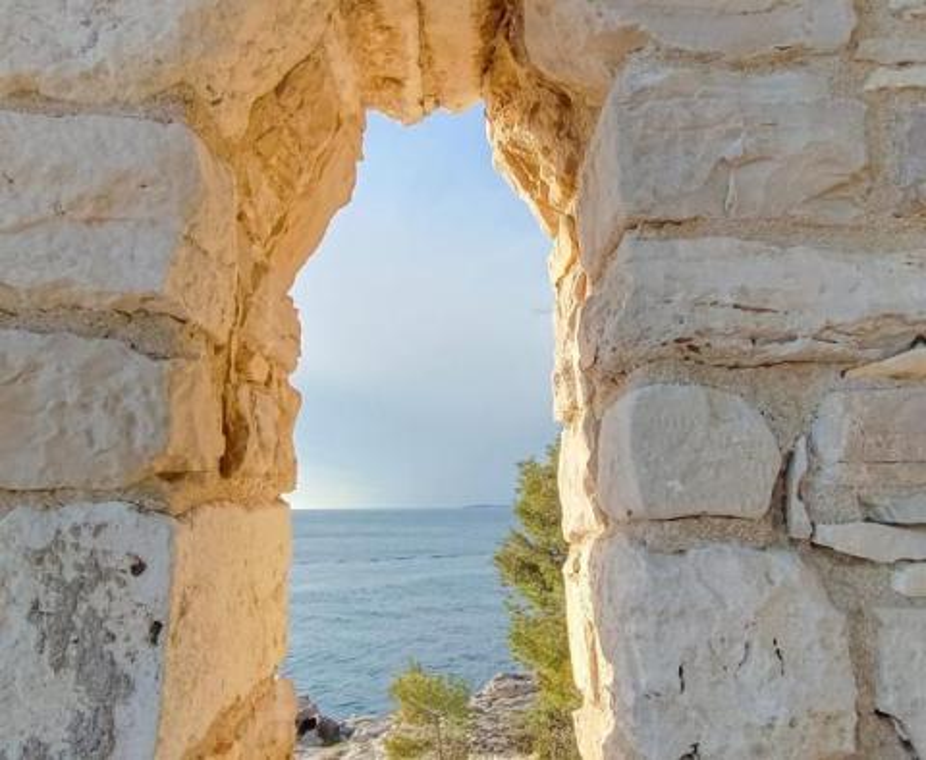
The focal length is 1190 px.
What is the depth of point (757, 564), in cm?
128.0
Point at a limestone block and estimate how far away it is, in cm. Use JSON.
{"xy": [751, 303], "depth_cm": 133.4}
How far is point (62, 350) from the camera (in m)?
1.29
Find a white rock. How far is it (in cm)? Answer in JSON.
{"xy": [720, 151], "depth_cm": 137.0}
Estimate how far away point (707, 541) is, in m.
1.30
